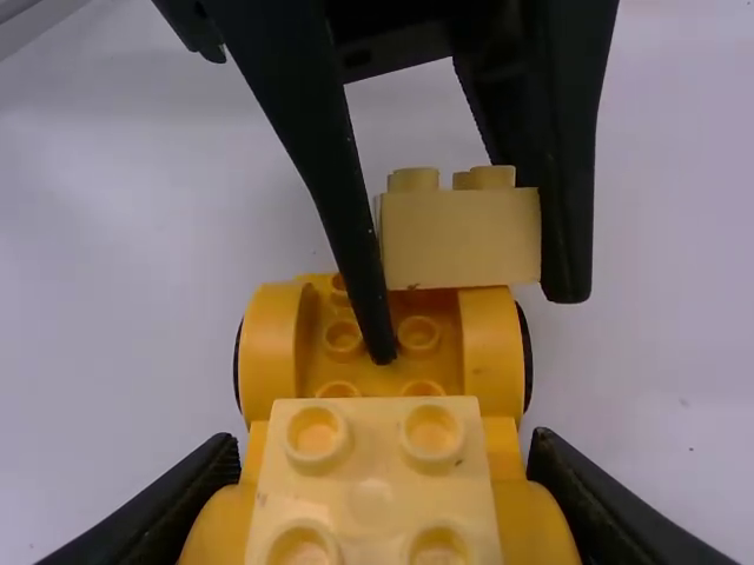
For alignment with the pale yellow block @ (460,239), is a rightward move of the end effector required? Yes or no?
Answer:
Yes
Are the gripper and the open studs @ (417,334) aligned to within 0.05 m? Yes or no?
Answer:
Yes
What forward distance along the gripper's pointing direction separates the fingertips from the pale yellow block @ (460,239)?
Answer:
1.5 cm along the approach axis.
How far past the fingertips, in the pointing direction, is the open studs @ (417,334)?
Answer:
Roughly 1.4 cm.
